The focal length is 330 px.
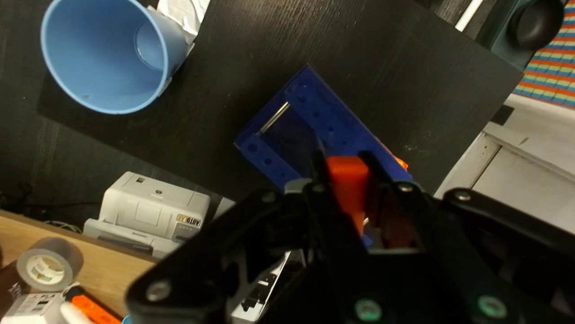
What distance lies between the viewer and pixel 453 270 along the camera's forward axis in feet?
0.261

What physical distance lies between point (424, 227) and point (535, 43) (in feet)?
3.285

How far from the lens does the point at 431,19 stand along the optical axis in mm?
367

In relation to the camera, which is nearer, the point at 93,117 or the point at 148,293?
the point at 148,293

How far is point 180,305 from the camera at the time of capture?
77mm

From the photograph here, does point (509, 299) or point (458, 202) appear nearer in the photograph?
point (509, 299)

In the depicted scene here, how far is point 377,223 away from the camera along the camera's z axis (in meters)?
0.139

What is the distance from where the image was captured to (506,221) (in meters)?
0.109

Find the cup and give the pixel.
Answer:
(99, 49)

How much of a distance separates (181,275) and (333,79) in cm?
33.8

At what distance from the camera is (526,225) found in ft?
0.347

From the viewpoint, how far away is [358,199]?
0.490 feet

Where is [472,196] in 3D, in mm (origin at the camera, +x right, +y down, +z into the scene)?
(67, 12, 121)

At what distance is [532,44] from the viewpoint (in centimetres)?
84.0

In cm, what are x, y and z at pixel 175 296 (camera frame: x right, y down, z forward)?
(-2.7, 3.2, 8.0)

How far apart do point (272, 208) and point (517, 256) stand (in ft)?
0.270

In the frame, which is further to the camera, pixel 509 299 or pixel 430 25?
pixel 430 25

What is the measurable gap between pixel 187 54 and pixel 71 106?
15.2 centimetres
